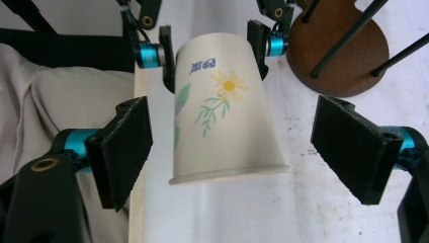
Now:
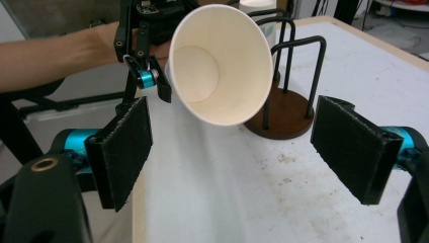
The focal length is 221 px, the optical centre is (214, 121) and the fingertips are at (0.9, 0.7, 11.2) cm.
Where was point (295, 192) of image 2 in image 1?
[315, 169]
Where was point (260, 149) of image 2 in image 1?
[295, 101]
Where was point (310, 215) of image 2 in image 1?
[320, 197]
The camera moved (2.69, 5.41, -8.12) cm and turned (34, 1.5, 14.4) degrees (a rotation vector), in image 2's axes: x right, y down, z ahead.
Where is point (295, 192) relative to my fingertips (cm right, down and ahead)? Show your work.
Same point in image 1: (315, 169)
Lens distortion: small
Corrected for the turn = (315, 169) rotated by (-34, -1.5, -14.4) degrees = (373, 305)
Disparity in y = 305 - 192 = 113 px
Pixels from centre = 305 - 121 = 184 px
Depth = (focal length · move down - pixels from centre · move ahead) / disparity = (221 · 5.41 - 184 · (-8.12)) / 113 = (1195.61 - (-1494.08)) / 113 = 2689.69 / 113 = 23.8 cm
Right of the camera ≈ 8.9 cm
Down from the camera ≈ 7.8 cm
Offset = (right, down, depth) - fingertips = (8.9, 7.8, 23.8) - (0.9, 0.7, 11.2) = (8.0, 7.1, 12.6) cm
Between the fingers? no
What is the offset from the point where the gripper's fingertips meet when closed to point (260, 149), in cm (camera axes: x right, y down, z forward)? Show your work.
Same point in image 1: (295, 101)
Lens distortion: small
Corrected for the turn = (295, 101) rotated by (-34, -1.5, -14.4) degrees = (306, 218)
Disparity in y = 218 - 149 = 69 px
Pixels from centre = 218 - 121 = 97 px
Depth = (focal length · move down - pixels from centre · move ahead) / disparity = (221 · 5.41 - 97 · (-8.12)) / 69 = (1195.61 - (-787.64)) / 69 = 1983.25 / 69 = 28.7 cm
Right of the camera = (x - centre x) · depth / focal length = (260 - 214) · 28.7 / 221 = 6.0 cm
Down from the camera = (y - centre y) · depth / focal length = (149 - 121) · 28.7 / 221 = 3.6 cm
Offset = (right, down, depth) - fingertips = (6.0, 3.6, 28.7) - (0.9, 0.7, 11.2) = (5.1, 2.9, 17.5) cm
Between the fingers? no
